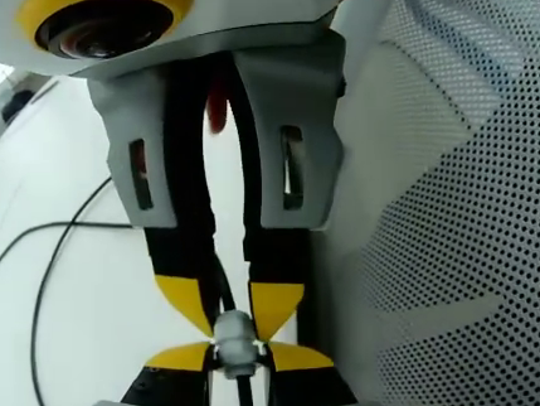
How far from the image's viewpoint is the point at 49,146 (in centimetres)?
45.1

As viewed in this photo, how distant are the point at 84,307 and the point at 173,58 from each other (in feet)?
0.904

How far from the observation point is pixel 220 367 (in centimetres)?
10.2

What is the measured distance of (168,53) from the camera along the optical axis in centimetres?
6.2

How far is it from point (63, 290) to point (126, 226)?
117mm

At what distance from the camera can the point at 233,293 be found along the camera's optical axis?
217mm

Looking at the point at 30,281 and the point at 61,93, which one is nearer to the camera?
the point at 30,281

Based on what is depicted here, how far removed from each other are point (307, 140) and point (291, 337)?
16.5cm

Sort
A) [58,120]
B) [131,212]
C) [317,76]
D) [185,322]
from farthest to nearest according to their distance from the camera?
[58,120] > [185,322] > [131,212] > [317,76]

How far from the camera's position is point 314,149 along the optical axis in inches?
3.01

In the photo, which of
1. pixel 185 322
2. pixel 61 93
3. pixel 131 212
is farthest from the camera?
pixel 61 93

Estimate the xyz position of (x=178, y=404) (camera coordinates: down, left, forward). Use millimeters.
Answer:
(55, 24, 55)

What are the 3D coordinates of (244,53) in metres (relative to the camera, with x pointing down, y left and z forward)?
(-0.042, 0.006, 0.066)

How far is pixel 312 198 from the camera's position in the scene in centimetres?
8.2

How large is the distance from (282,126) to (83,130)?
55.3 cm

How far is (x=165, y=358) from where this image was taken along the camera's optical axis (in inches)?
3.11

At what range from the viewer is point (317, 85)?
0.069m

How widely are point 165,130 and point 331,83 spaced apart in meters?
0.053

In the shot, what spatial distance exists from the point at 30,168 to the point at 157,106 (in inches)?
24.08

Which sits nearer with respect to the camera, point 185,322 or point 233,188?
point 185,322

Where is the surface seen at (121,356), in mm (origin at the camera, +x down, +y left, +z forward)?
(140, 134, 188)

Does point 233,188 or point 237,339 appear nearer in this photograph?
point 237,339

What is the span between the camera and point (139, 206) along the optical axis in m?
0.089
